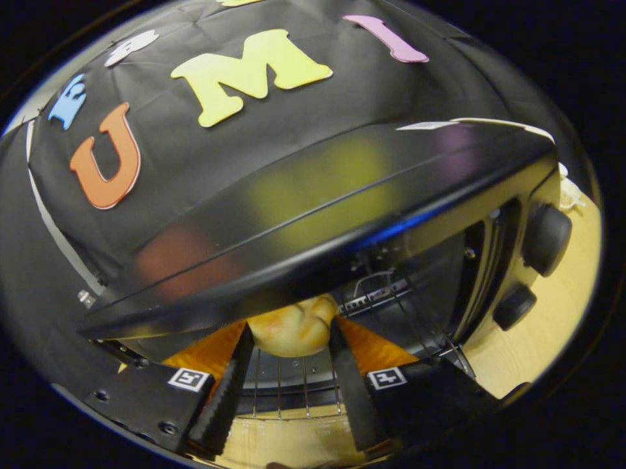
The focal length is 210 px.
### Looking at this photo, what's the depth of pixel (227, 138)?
37.9 centimetres

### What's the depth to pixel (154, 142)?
34.3 centimetres

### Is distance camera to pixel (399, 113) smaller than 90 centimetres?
yes

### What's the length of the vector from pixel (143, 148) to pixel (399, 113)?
64.1 centimetres

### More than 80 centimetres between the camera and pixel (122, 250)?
no

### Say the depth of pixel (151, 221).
40.5 centimetres

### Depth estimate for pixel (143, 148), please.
34.0 centimetres

